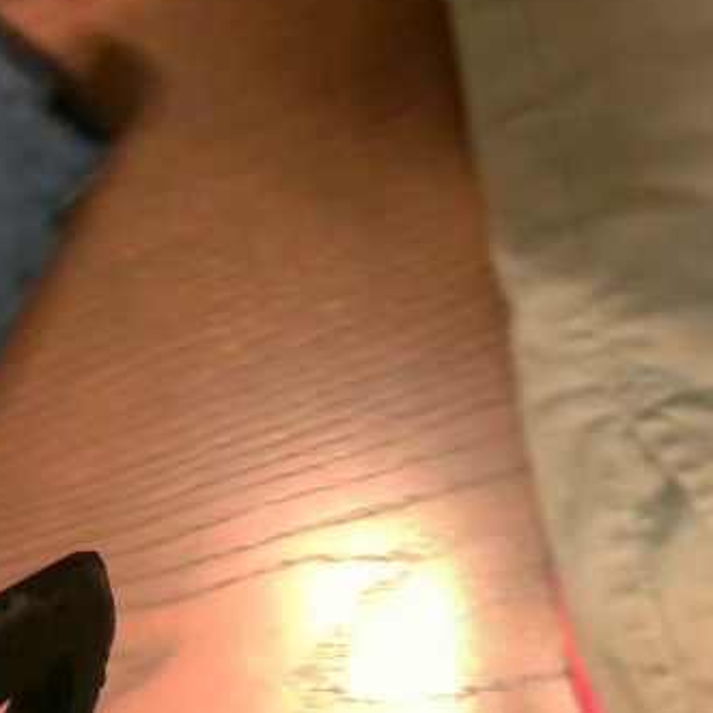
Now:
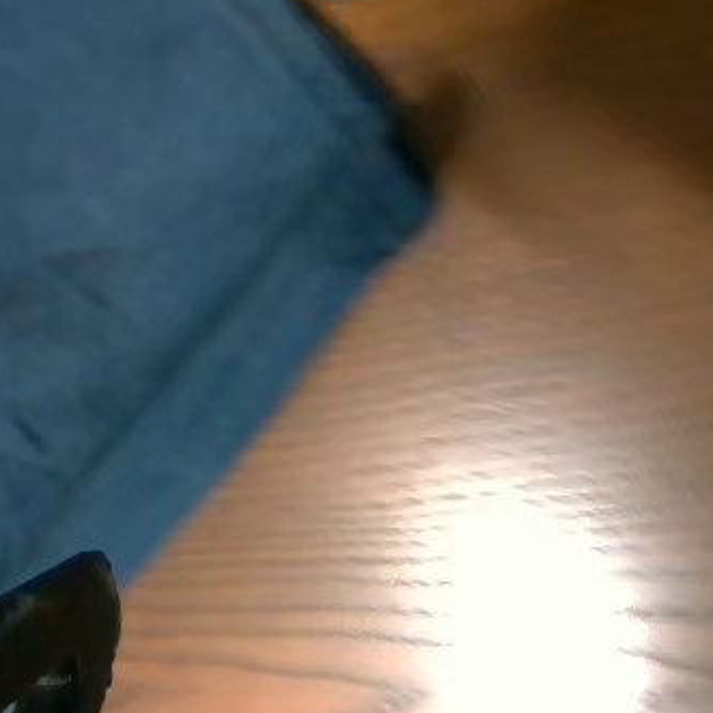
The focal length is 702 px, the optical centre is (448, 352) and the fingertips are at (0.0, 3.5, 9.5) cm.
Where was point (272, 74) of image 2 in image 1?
out of view
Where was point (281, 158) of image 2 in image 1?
out of view
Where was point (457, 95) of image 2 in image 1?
[126, 59]
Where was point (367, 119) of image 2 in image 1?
[30, 92]
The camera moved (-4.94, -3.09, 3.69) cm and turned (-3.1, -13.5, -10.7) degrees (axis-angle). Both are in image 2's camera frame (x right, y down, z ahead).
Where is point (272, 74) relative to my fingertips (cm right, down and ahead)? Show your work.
Match in image 1: out of view, so can't triangulate
Depth by eye ≈ 18.9 cm
Right of the camera = (x − centre x) × depth / focal length = (272 − 448) × 18.9 / 702 = -4.7 cm
Down from the camera = (y − centre y) × depth / focal length = (74 − 352) × 18.9 / 702 = -7.5 cm
Offset = (right, down, depth) − fingertips = (-4.7, -7.5, 18.9) − (0.0, 3.5, 9.5) = (-4.7, -11.0, 9.4) cm
Would the fingertips close on that exact spot? no
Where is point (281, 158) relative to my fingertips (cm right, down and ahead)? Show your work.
Match in image 1: out of view, so can't triangulate
Depth by eye ≈ 19.3 cm
Right of the camera = (x − centre x) × depth / focal length = (281 − 448) × 19.3 / 702 = -4.6 cm
Down from the camera = (y − centre y) × depth / focal length = (158 − 352) × 19.3 / 702 = -5.3 cm
Offset = (right, down, depth) − fingertips = (-4.6, -5.3, 19.3) − (0.0, 3.5, 9.5) = (-4.6, -8.8, 9.8) cm
Would the fingertips close on that exact spot? no
